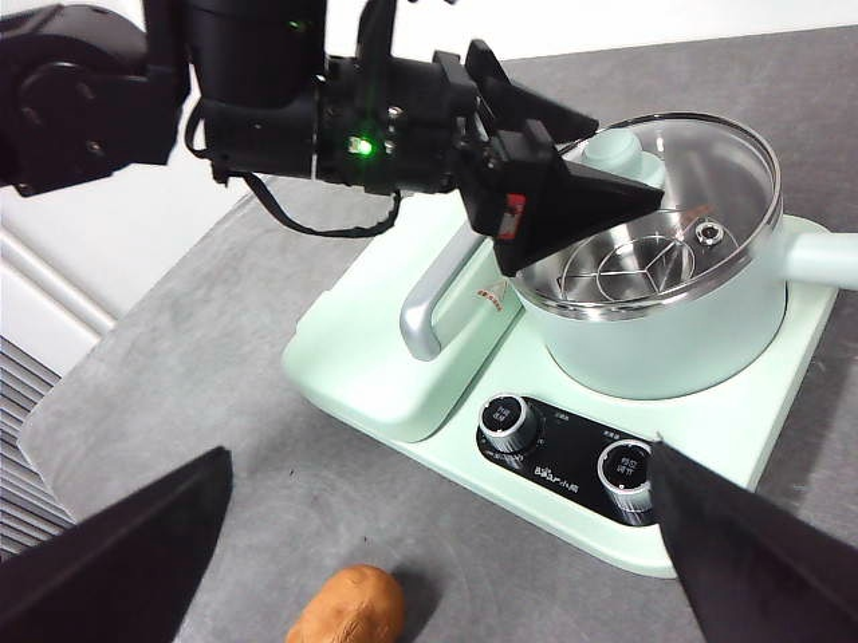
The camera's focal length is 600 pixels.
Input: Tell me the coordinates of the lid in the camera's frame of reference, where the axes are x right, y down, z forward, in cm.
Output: (15.9, -8.6, 34.9)
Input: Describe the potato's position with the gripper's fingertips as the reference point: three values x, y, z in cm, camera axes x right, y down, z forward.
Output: (-5.0, 14.5, 24.6)
